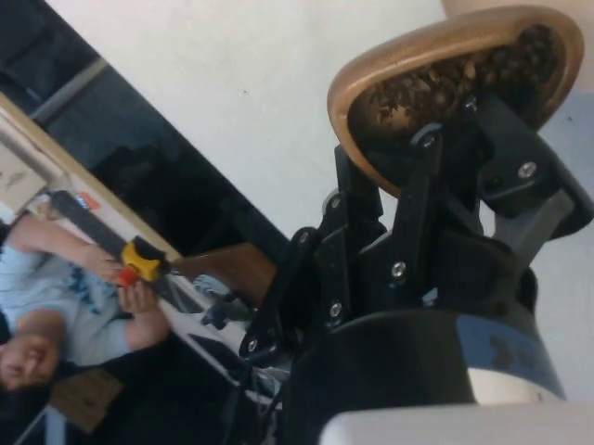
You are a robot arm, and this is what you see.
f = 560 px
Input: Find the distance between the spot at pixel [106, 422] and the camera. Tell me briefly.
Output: It's roughly 10.1 ft from the lens.
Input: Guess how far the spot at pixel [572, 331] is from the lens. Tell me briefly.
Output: Roughly 1.7 ft.
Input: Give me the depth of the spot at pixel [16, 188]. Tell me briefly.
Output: I'd estimate 3.7 ft.
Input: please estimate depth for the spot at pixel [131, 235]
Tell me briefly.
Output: That's 4.1 ft.
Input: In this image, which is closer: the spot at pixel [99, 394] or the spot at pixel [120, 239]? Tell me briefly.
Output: I'd say the spot at pixel [120, 239].
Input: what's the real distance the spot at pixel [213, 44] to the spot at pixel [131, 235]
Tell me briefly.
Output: My estimate is 2.7 ft.
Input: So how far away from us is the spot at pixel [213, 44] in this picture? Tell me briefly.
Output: Roughly 1.6 ft.
